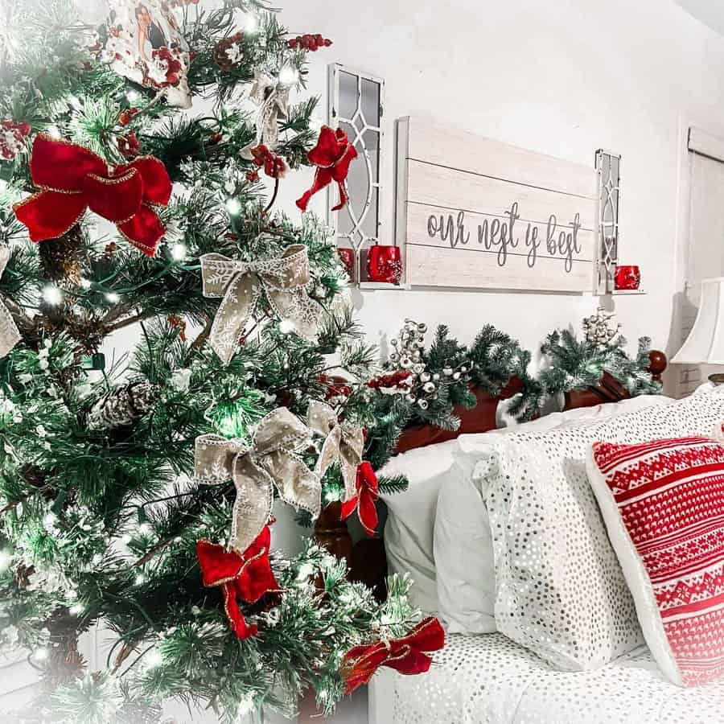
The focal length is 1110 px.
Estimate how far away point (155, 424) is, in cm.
171.4
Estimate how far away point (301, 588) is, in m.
1.891
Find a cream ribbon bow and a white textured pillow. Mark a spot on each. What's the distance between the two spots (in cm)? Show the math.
Cream ribbon bow: pixel (260, 473), depth ≈ 170.6 cm
White textured pillow: pixel (475, 520), depth ≈ 261.8 cm
Difference across the image ≈ 46.7 cm
Depth difference = 261.8 - 170.6 = 91.2 cm
Distance = √(difference across the image² + depth difference²) = √(46.7² + 91.2²) = 102.5 cm
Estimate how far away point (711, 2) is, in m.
4.667
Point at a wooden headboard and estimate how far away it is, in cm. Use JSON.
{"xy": [425, 434], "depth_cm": 309.5}
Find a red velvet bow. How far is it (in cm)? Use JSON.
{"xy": [94, 191], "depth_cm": 156.4}
